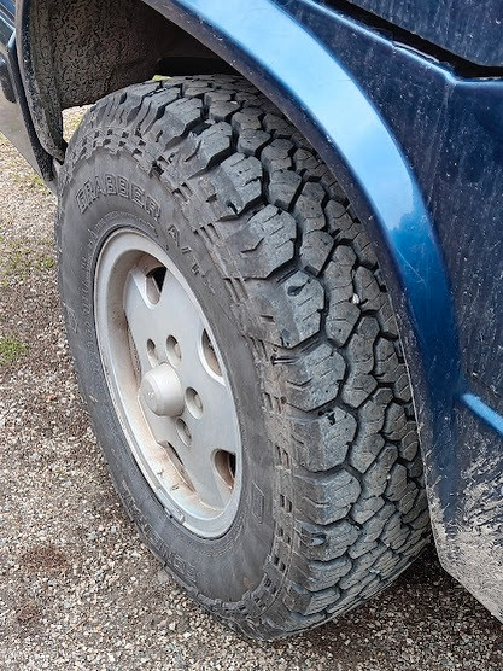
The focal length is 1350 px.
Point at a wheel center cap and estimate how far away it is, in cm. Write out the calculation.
Location: (163, 391)
Edge pixels: (153, 368), (173, 416)
Apparent size = √((173 − 153)² + (416 − 368)²) = 52 px
Real size ≈ 6.8 cm
Depth = focal length × real size ÷ apparent size = 1350 × 6.8 ÷ 52 = 176.5 cm
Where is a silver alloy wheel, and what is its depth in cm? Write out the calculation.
Location: (167, 384)
Edge pixels: (121, 229), (215, 536)
Apparent size = √((215 − 121)² + (536 − 229)²) = 321 px
Real size ≈ 42.9 cm
Depth = focal length × real size ÷ apparent size = 1350 × 42.9 ÷ 321 = 180.4 cm
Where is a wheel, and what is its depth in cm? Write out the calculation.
Location: (240, 356)
Edge pixels: (148, 86), (322, 622)
Apparent size = √((322 − 148)² + (622 − 86)²) = 564 px
Real size ≈ 64.8 cm
Depth = focal length × real size ÷ apparent size = 1350 × 64.8 ÷ 564 = 155.1 cm
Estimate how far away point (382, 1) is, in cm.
130.0
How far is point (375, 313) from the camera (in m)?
1.450
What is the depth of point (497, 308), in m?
1.289
